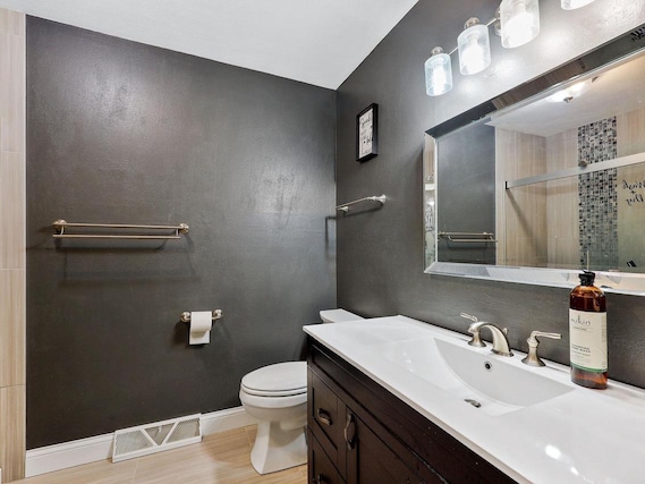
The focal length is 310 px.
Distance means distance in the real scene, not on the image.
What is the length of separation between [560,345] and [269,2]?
1876 mm

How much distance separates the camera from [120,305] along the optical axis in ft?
5.76

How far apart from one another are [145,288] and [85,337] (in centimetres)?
39

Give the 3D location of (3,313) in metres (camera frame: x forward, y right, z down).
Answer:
(1.52, -1.60, 0.36)

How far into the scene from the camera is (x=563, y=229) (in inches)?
35.8

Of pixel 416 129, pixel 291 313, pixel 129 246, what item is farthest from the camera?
pixel 291 313

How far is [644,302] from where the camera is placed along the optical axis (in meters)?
0.74

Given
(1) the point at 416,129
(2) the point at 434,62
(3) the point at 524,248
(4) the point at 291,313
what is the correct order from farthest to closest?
(4) the point at 291,313, (1) the point at 416,129, (2) the point at 434,62, (3) the point at 524,248

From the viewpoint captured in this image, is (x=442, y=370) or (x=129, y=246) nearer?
(x=442, y=370)

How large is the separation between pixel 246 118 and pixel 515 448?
2116 millimetres

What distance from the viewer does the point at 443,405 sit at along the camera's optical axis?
0.66 meters

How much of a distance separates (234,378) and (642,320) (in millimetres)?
1966

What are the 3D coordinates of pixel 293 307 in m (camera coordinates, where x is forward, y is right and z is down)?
(2.16, -0.21, 0.46)

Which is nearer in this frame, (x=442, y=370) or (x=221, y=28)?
(x=442, y=370)

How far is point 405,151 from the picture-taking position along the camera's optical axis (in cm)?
159

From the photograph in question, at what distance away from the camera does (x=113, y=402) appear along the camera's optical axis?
1.73 meters

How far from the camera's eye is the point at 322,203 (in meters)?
2.28

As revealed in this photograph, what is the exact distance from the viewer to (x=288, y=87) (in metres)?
2.19

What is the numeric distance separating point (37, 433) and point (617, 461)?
2335 mm

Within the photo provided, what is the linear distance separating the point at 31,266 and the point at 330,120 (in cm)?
204

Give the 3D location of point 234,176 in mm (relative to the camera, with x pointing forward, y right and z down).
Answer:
(2022, -585, -434)

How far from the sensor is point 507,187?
1.08 meters
